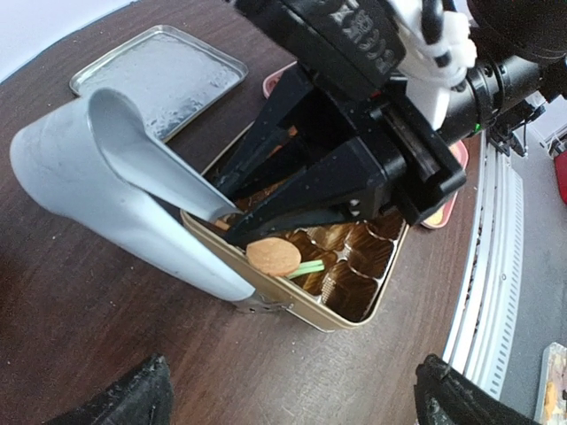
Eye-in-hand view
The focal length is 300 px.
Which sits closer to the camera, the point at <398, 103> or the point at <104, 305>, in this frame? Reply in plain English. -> Closer: the point at <398, 103>
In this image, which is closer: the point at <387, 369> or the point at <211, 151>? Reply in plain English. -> The point at <387, 369>, by the look of it.
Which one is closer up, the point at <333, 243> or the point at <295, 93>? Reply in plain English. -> The point at <295, 93> sits closer.
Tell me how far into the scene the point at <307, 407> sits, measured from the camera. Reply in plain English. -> 9.2 inches, roughly.
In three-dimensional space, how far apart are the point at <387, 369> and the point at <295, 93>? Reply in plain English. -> Close to 10.6 inches.
